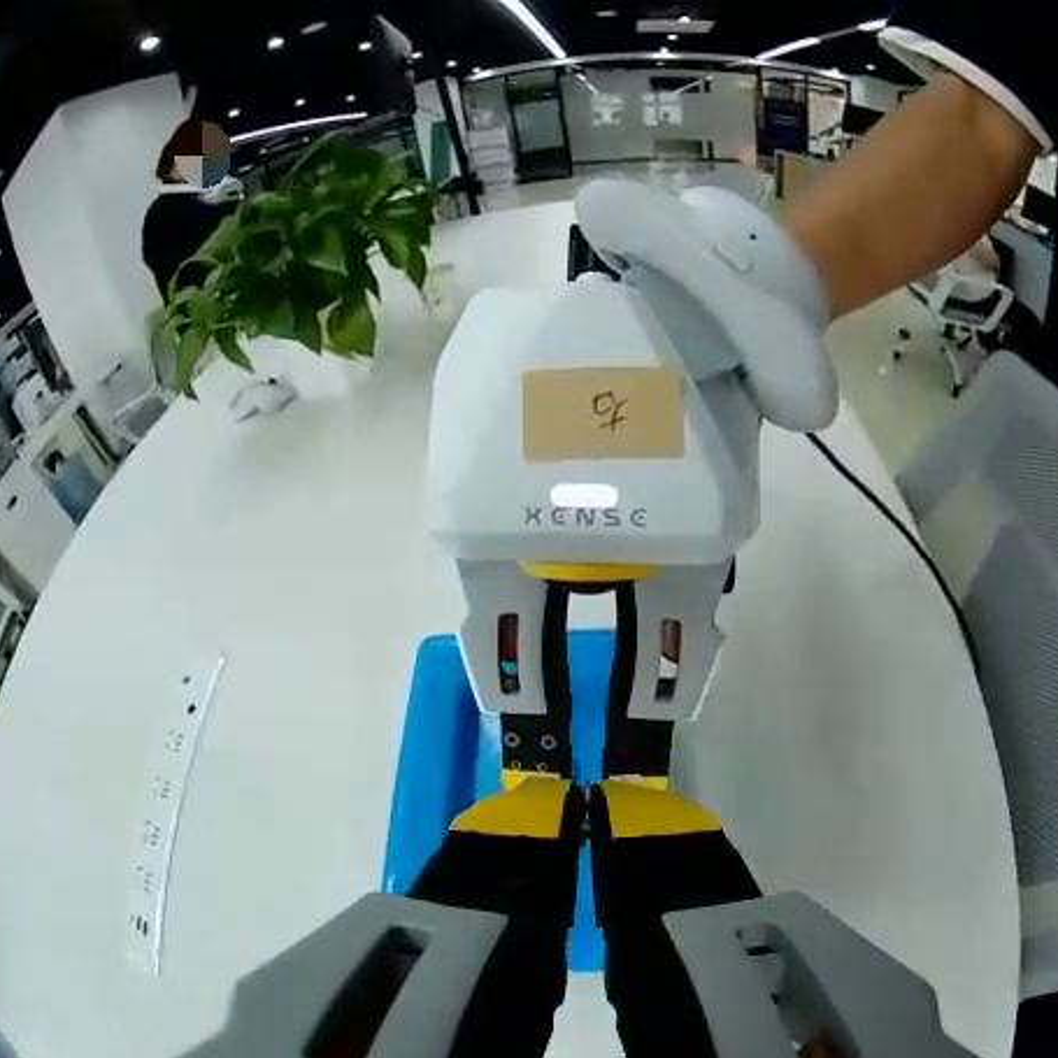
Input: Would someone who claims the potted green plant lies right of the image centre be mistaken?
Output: yes
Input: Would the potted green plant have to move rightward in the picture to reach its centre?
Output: yes
